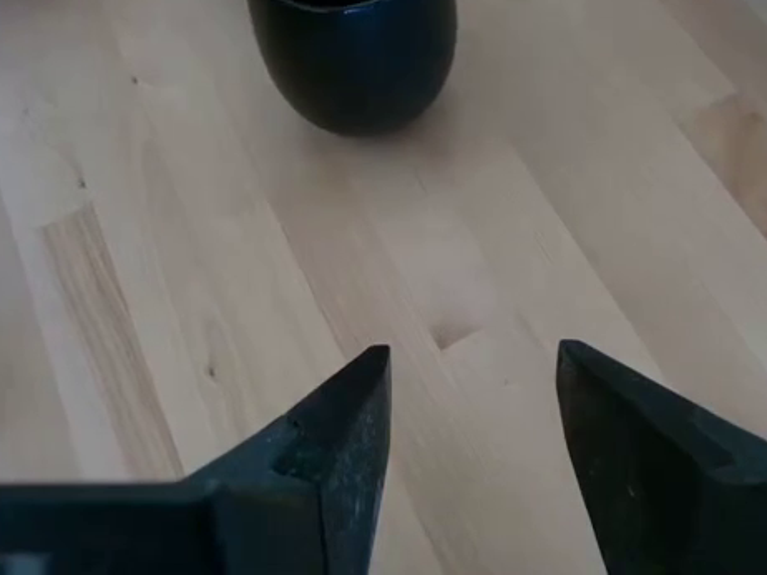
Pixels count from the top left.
How far off are the gripper fingertips from the black mug near [354, 32]? 19 centimetres
